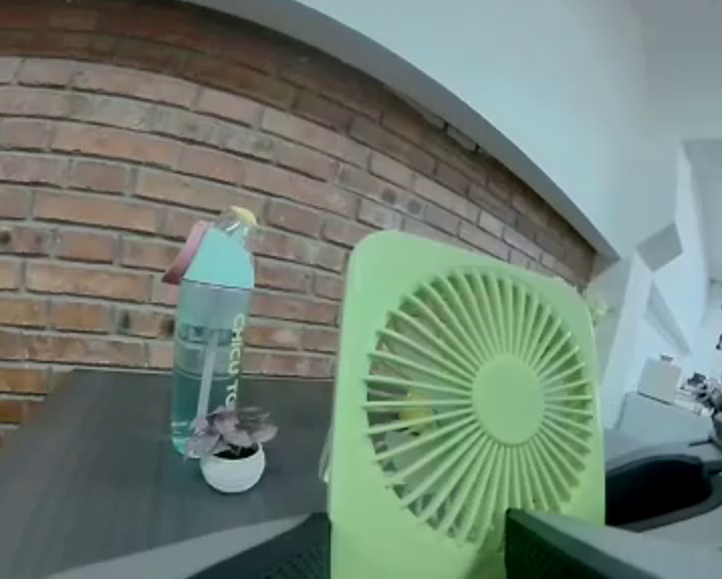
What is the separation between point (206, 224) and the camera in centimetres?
30.9

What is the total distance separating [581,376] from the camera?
0.099 m

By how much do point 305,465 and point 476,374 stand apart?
1.018ft

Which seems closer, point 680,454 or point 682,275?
point 680,454

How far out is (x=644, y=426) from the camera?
4.211ft

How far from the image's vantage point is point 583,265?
1.184 meters

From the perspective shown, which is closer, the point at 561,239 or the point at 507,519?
the point at 507,519

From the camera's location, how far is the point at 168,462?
0.910 feet

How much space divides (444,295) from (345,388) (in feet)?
0.151

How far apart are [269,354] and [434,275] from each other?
22.72 inches

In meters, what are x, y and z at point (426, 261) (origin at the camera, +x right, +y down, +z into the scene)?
(0.023, -0.010, 0.107)

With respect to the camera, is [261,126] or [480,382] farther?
[261,126]

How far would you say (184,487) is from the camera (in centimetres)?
24.6

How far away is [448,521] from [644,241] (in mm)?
1578

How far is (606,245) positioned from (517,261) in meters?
0.516

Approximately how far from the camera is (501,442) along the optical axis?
0.086 metres

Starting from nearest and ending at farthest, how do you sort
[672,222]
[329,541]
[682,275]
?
[329,541], [672,222], [682,275]

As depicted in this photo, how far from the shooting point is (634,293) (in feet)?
3.633

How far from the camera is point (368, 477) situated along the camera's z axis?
0.079 metres

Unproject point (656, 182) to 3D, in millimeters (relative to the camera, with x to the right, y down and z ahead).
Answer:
(1286, -584, 1008)

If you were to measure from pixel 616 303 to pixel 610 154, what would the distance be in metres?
0.652

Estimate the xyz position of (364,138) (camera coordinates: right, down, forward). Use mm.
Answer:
(-1, -337, 680)

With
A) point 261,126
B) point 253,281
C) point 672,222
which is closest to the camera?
point 253,281
